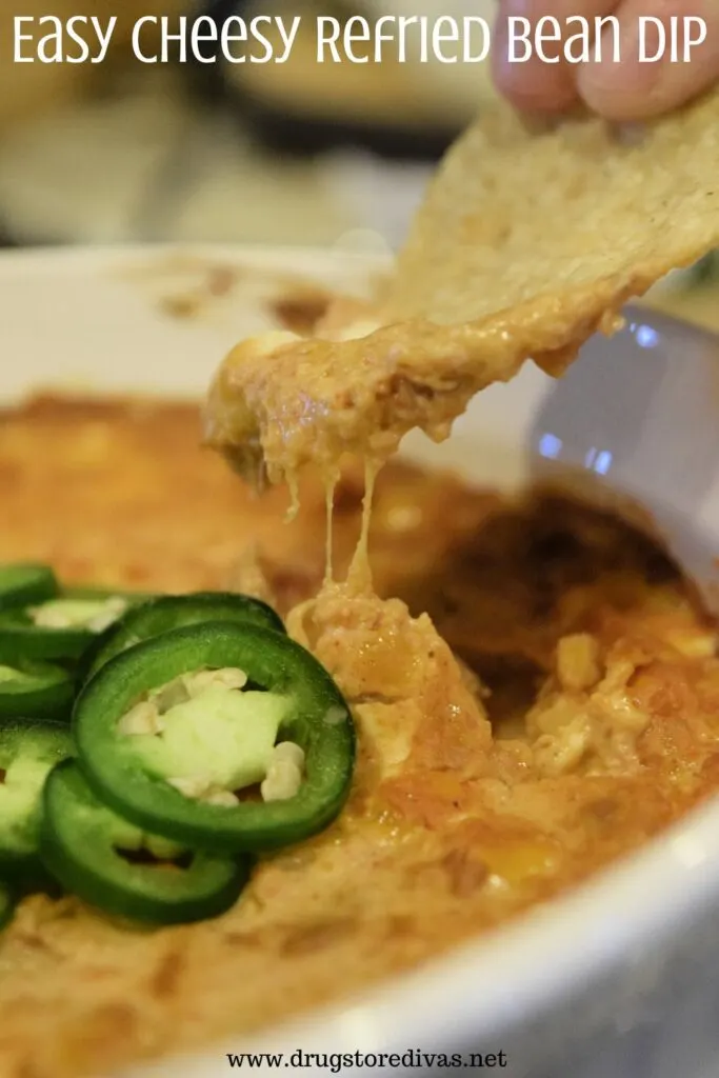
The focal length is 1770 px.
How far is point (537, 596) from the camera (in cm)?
22.6
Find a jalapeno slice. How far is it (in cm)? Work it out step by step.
Position in the image: (218, 738)
Opposite edges: (74, 715), (354, 758)
Size in the image = √((354 - 74)² + (758 - 715)²) = 283 px
Real size ≈ 2.9 cm
Distance = focal length · real size / size in the image = 1770 · 2.9 / 283 = 18.1 cm
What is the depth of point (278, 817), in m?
0.173
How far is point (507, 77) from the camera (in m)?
0.229
